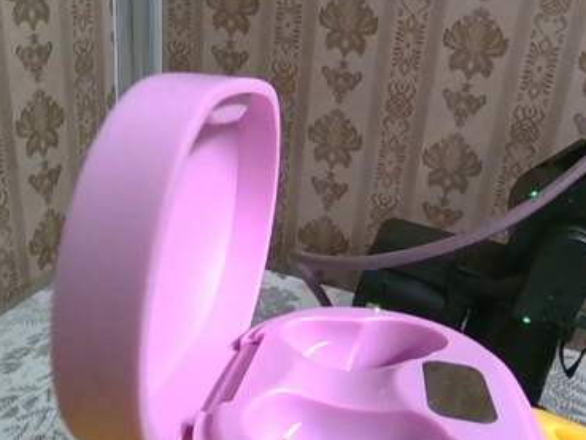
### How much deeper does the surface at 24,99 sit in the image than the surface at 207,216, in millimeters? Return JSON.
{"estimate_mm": 569}

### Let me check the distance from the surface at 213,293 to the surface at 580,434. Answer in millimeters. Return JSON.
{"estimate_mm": 54}

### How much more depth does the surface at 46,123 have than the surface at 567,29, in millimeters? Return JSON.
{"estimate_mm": 96}

